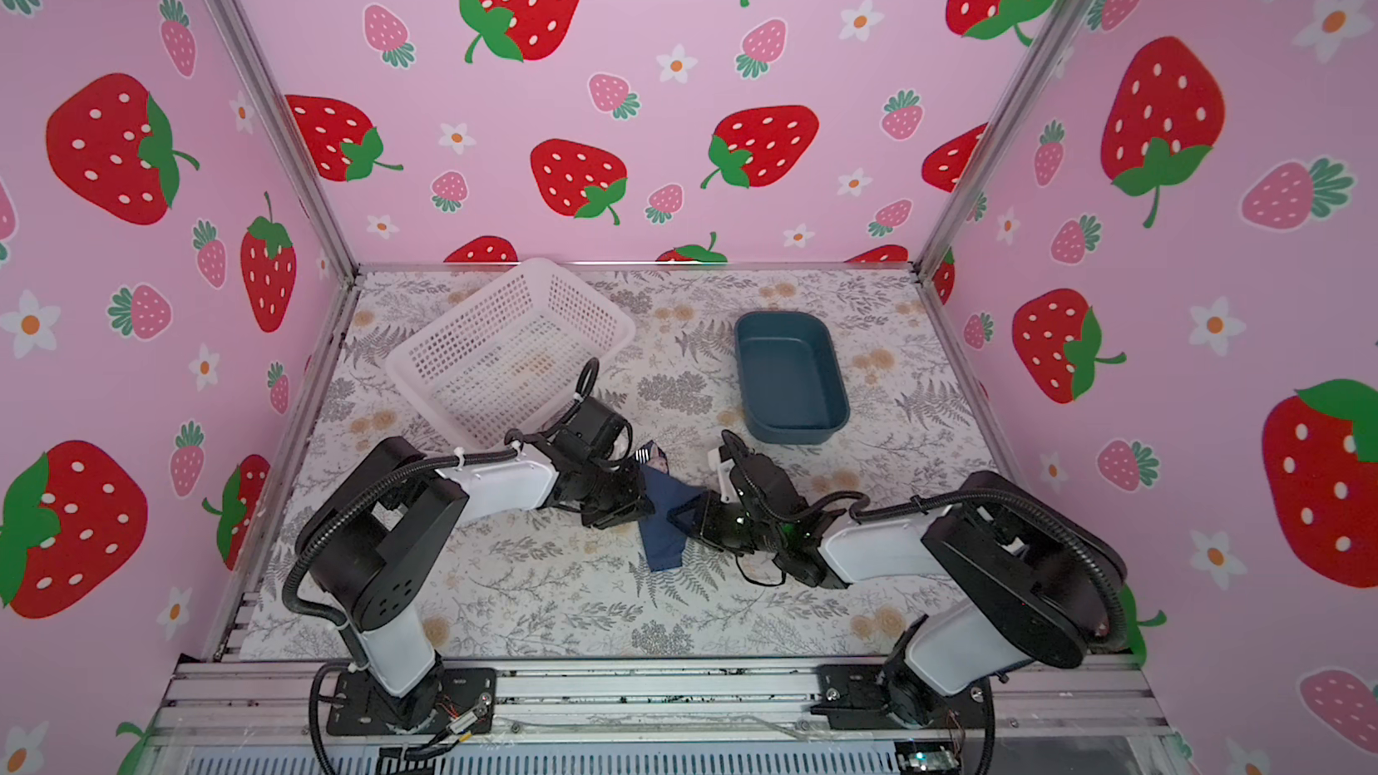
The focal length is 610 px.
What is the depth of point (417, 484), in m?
0.526
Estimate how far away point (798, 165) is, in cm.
110.2
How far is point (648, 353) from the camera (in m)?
1.113
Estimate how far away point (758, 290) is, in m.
1.210
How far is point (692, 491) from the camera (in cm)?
92.1
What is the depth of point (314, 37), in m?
0.917
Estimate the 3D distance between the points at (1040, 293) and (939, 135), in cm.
31.9
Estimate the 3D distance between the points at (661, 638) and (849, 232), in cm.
83.9
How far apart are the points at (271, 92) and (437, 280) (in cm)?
42.7
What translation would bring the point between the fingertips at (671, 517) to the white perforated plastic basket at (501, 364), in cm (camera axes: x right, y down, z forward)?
-28.2, -21.5, 17.9
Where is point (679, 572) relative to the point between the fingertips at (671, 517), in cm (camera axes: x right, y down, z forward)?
0.7, 6.3, -4.5
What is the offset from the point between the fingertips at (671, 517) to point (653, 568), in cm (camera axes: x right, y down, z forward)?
-3.1, 5.8, -4.4
